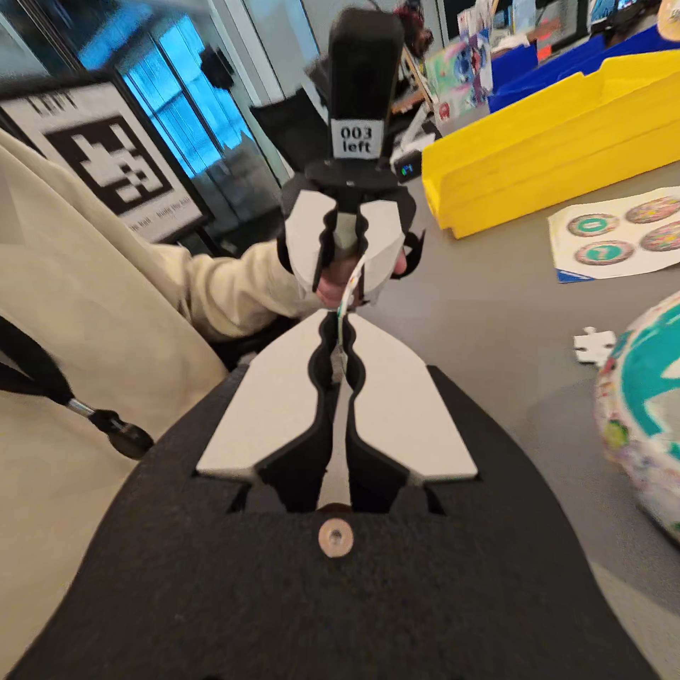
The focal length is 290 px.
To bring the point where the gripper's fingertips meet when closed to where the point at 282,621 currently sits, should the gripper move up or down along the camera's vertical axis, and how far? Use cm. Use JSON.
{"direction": "down", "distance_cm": 5.0}

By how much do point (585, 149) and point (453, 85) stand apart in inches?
44.47

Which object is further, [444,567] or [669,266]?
[669,266]

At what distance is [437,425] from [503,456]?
0.051 feet

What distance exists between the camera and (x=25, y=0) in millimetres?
1002

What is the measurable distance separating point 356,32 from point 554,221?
1.097ft

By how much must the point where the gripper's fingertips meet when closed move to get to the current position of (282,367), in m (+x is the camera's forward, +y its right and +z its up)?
(-0.050, -0.018, -0.019)

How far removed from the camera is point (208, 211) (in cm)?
71.9

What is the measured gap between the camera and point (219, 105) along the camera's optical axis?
4.102 meters

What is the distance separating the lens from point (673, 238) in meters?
0.264

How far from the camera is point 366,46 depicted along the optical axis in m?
0.168

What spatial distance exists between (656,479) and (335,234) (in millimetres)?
215

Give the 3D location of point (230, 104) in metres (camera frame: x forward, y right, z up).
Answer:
(4.101, -1.581, 3.388)

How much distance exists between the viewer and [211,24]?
3.669 meters

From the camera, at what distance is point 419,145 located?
42.57 inches

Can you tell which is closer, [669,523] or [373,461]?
[373,461]

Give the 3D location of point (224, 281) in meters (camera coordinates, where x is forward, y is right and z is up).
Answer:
(0.382, -0.155, 0.079)

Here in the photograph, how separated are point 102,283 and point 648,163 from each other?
639mm

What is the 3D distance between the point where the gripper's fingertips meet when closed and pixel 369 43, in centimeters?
16.6

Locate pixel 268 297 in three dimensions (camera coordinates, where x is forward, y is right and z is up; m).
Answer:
(0.361, -0.090, 0.054)

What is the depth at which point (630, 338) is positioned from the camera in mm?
122

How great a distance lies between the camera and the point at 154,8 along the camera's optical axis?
10.895 feet

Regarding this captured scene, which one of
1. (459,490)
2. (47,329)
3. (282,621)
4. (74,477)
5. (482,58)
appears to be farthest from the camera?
(482,58)

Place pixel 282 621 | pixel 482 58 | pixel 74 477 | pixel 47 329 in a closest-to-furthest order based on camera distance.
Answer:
pixel 282 621 → pixel 74 477 → pixel 47 329 → pixel 482 58

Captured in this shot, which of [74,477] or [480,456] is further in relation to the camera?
[74,477]

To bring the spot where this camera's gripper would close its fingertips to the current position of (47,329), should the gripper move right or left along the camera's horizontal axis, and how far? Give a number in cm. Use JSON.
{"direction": "left", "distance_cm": 24.1}

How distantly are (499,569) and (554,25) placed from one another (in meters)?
2.103
